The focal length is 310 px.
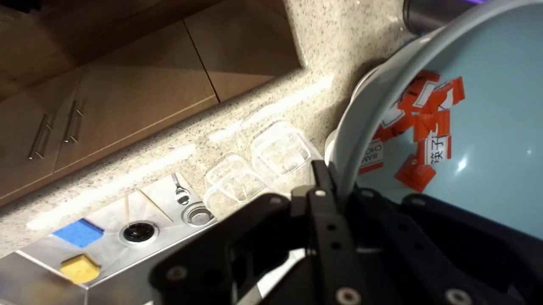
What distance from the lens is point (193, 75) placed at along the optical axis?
0.822 m

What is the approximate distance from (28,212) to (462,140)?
73.7 centimetres

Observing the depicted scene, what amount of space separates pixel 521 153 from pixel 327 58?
1.568 feet

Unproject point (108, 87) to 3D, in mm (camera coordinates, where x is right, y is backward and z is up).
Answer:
(-498, -938, 199)

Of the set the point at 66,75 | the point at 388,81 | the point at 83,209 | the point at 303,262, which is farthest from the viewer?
the point at 66,75

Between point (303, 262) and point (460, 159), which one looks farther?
point (460, 159)

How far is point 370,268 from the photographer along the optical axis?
0.296ft

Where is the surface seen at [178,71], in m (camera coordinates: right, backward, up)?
(-0.266, -0.869, 0.228)

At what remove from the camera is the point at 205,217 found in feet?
3.253

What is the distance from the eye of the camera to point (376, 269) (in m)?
0.090

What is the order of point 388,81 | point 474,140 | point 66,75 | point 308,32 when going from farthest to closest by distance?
point 66,75, point 308,32, point 474,140, point 388,81

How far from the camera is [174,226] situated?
38.74 inches

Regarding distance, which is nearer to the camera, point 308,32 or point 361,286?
point 361,286

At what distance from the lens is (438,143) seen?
19.2 cm

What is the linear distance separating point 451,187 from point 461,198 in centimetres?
1.1

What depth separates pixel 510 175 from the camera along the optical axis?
0.199 metres

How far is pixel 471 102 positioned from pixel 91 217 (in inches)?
36.79

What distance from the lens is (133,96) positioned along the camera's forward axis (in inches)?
33.11

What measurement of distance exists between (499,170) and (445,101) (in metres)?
0.064

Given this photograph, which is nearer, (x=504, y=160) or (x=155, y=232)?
(x=504, y=160)

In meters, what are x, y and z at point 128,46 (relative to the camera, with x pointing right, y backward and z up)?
(-0.544, -1.167, 0.402)

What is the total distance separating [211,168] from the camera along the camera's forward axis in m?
0.697

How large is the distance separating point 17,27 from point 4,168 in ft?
2.162
